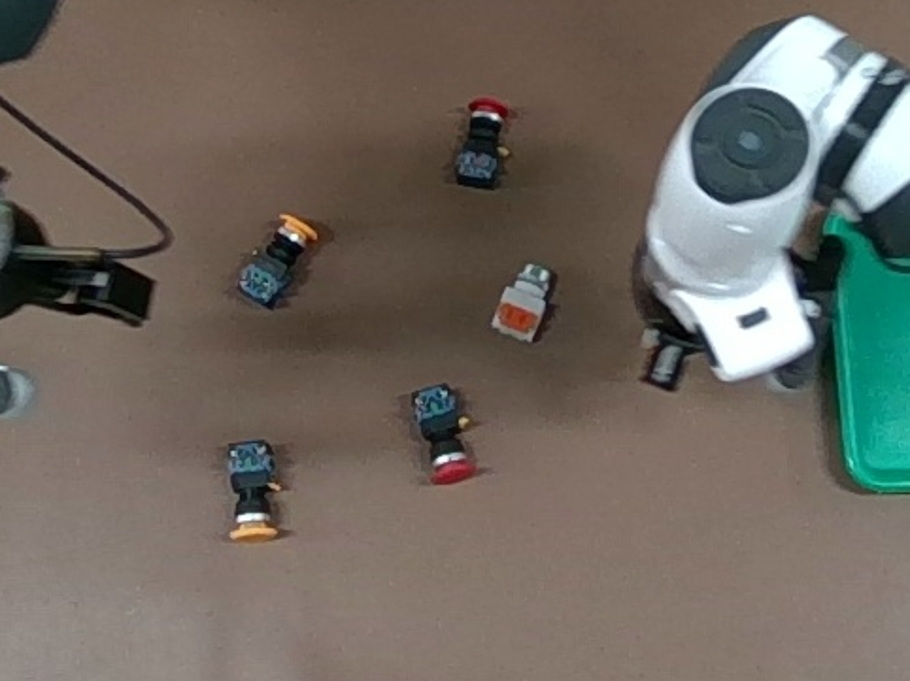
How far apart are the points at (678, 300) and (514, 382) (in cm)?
30.0
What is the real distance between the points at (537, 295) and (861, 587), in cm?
36.0
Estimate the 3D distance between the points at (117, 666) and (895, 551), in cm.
64.5
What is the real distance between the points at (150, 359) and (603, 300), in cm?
40.5
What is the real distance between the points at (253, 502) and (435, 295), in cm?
23.7
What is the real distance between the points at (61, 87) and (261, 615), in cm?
53.1
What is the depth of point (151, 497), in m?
1.046
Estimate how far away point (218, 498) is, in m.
1.045
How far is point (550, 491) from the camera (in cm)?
104.1
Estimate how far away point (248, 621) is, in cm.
101.2
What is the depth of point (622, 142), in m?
1.154
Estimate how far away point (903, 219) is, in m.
0.729
